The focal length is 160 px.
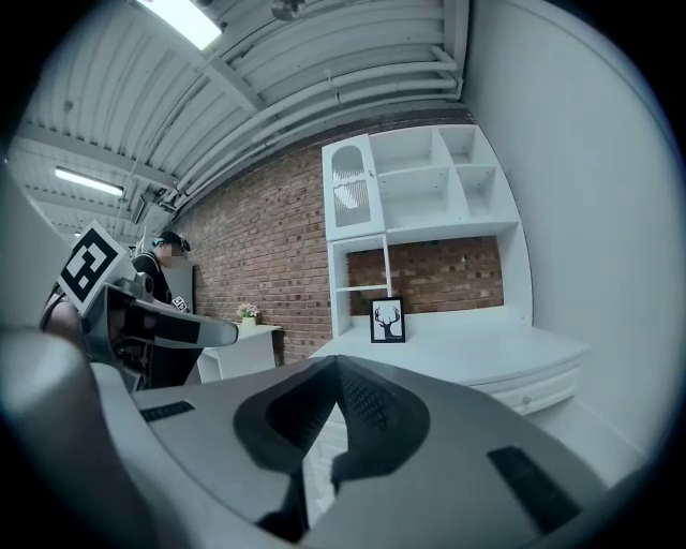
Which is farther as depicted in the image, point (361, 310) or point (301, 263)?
point (301, 263)

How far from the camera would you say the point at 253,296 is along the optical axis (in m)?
1.391

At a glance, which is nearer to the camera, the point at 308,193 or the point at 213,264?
the point at 308,193

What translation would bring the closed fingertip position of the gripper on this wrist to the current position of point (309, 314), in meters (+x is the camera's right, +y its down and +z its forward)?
(-0.227, 0.227, 1.090)

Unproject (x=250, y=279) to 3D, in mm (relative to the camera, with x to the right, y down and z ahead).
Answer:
(-847, 13, 1412)

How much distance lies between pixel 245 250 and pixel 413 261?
1477 millimetres

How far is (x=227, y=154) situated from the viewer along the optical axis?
1.315 metres

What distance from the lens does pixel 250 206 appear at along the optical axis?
1.465m

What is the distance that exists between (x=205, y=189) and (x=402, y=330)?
2.923m

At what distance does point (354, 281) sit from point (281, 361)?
0.944 meters

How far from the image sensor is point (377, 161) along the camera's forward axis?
958mm

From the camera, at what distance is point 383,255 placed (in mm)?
1033

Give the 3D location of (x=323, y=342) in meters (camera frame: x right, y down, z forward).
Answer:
(-0.126, 0.482, 1.152)

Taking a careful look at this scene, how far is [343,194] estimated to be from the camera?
31.64 inches

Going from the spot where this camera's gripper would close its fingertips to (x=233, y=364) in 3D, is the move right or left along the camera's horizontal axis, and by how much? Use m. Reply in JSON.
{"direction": "left", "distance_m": 0.642}

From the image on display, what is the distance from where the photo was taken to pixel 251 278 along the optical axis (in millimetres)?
1410

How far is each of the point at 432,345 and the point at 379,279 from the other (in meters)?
0.548

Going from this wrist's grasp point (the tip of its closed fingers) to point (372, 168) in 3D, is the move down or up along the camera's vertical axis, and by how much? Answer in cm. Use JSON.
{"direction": "up", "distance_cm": 62.4}

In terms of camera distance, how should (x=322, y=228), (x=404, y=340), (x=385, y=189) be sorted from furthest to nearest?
1. (x=322, y=228)
2. (x=385, y=189)
3. (x=404, y=340)

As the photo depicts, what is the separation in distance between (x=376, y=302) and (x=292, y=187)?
124.5 cm

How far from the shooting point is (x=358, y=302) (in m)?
1.076

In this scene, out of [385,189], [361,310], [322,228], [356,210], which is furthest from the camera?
[322,228]

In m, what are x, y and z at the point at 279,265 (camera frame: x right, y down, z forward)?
(-0.510, -0.105, 1.303)

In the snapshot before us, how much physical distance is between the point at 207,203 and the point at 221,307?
4.983 ft

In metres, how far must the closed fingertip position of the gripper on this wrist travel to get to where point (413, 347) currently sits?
0.603

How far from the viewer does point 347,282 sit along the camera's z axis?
1.052 meters

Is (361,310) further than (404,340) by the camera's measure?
Yes
